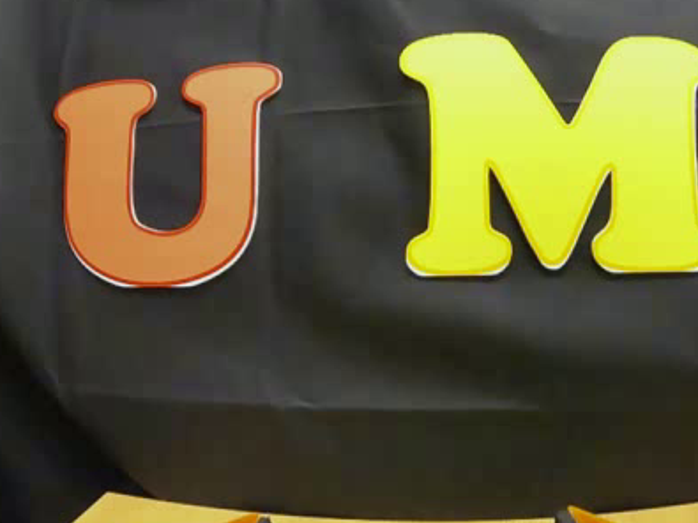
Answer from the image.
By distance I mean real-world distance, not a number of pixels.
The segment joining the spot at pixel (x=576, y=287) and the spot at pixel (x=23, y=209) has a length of 0.659 m.
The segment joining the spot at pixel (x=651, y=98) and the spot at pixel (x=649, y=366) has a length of 0.329 m.
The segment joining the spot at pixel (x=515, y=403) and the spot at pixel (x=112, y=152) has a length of 0.562 m.
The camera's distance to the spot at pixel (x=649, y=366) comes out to 0.528 m.
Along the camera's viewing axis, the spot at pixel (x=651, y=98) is 0.516 m out.
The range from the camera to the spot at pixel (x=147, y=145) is 0.622 m.
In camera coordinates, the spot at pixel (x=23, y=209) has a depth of 0.629 m.
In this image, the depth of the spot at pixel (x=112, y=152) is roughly 0.626 m.
